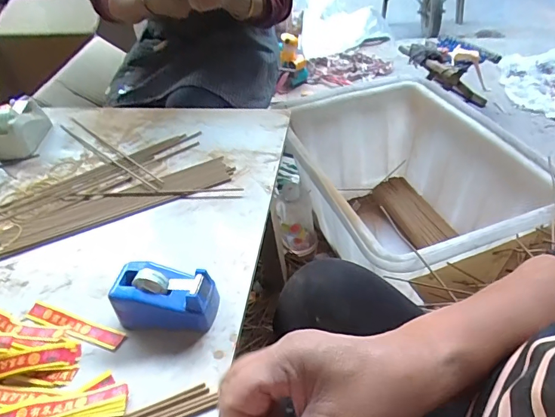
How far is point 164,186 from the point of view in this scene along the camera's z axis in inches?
24.92

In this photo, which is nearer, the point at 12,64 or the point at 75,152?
the point at 75,152

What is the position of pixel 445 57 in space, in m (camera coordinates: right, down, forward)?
(0.582, -0.519, 1.443)

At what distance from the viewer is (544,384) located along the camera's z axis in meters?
0.175

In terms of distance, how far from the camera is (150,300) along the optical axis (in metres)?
0.433

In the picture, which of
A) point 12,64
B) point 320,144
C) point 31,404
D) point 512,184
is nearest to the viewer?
point 31,404

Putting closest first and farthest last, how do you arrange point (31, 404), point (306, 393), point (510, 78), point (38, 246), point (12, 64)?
point (306, 393)
point (31, 404)
point (38, 246)
point (12, 64)
point (510, 78)

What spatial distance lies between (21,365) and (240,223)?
0.280 metres

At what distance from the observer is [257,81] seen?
1.045 m

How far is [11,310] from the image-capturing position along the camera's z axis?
491 millimetres

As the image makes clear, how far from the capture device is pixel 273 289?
1000 millimetres

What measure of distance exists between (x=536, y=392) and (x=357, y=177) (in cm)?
102.5

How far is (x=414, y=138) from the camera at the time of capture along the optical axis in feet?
3.409

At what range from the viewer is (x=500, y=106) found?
146.8 centimetres

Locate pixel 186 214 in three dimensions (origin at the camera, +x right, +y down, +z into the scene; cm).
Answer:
(-12.4, 0.8, 59.6)

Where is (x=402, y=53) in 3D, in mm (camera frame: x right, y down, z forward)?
(474, -583, 1588)

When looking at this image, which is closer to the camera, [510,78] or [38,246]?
[38,246]

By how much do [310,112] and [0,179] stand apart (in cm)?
64.8

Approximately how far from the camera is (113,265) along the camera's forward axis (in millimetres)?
537

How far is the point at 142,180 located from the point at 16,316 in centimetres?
24.7

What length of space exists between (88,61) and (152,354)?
91.0cm

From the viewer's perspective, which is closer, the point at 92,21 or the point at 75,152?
the point at 75,152

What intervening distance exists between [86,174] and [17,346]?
12.30 inches
